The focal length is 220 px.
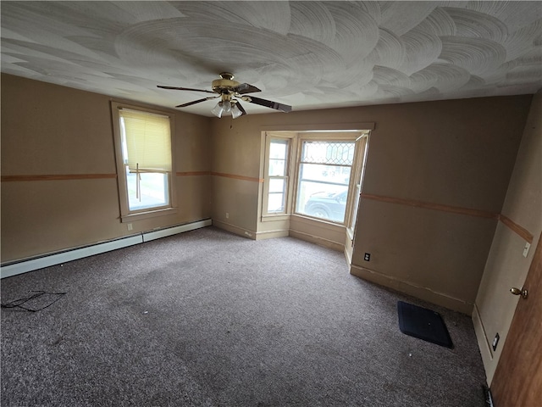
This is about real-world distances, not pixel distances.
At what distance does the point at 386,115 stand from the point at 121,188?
3970 millimetres

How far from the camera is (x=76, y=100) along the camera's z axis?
2.86m

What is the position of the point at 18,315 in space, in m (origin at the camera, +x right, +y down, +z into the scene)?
(-2.41, 1.06, 2.07)

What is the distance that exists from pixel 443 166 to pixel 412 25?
1.79m

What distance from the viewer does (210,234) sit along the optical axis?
445 centimetres

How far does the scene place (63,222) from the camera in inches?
117

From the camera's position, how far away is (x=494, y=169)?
86.0 inches

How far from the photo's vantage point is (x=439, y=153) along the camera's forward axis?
2.43 metres

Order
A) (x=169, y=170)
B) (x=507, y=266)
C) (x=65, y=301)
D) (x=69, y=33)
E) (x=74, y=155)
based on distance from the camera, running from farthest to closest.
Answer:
(x=169, y=170), (x=74, y=155), (x=65, y=301), (x=507, y=266), (x=69, y=33)

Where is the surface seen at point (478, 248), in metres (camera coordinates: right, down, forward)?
(2.22, 0.48, 2.33)

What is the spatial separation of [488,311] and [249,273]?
254 centimetres

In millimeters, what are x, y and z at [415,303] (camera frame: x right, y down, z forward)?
(1723, 1188, 2596)

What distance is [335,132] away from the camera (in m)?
3.79

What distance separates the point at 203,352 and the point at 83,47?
8.30 feet

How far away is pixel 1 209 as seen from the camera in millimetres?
2508

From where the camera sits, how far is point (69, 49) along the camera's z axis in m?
1.67

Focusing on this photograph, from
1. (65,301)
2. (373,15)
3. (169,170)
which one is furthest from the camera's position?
(169,170)

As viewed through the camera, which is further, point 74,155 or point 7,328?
point 74,155

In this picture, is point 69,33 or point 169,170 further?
point 169,170

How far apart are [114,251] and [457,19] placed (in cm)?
450

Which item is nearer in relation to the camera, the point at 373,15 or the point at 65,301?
the point at 373,15

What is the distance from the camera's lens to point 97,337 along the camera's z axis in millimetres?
1883

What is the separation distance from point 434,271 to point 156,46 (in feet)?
11.5
